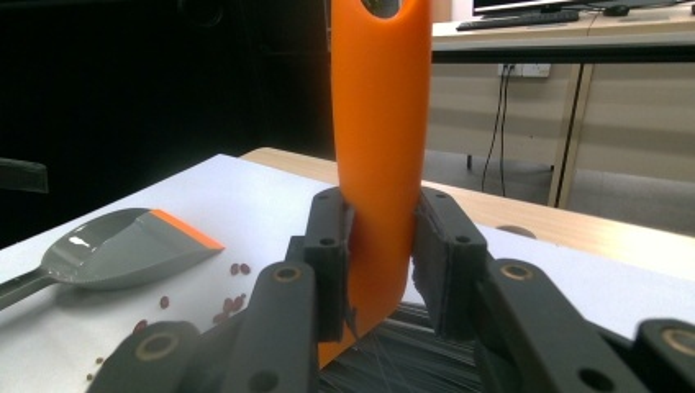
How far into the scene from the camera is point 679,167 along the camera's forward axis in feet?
3.724

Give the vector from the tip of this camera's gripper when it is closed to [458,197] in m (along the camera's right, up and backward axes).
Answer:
(0.145, 0.004, -0.380)

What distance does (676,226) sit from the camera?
1378mm

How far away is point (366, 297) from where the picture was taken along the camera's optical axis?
0.105m

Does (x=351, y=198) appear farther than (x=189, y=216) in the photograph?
No

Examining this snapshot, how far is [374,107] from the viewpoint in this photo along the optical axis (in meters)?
0.082

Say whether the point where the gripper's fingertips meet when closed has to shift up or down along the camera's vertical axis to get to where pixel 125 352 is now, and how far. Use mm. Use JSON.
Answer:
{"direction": "down", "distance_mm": 17}

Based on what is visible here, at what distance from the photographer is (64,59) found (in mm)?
996

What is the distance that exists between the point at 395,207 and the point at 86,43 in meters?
1.308

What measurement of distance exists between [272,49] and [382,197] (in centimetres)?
158.2

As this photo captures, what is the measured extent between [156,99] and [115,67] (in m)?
0.149

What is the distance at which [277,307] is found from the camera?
0.193 feet

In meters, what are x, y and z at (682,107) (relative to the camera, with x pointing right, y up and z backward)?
(1.017, 0.268, -1.073)

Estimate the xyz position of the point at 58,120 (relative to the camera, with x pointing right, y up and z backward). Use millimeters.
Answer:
(-806, 210, -986)

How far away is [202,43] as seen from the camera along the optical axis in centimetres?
136.0

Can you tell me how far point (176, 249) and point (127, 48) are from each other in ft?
3.353

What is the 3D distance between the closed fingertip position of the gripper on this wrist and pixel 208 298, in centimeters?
29.1

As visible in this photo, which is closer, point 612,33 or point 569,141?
point 612,33

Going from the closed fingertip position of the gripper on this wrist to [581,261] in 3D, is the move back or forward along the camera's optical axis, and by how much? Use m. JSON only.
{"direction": "forward", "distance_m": 0.217}

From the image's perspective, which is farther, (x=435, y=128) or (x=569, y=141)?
(x=435, y=128)

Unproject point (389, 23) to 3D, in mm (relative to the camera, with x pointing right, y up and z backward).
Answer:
(9, 37, -76)

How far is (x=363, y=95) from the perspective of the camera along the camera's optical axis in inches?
3.22

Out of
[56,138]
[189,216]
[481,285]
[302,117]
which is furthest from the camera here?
[302,117]

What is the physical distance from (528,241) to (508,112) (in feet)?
3.751

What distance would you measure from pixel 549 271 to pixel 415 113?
307 mm

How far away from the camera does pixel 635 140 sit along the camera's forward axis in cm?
117.8

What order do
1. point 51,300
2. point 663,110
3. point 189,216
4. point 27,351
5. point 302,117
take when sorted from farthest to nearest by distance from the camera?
point 302,117
point 663,110
point 189,216
point 51,300
point 27,351
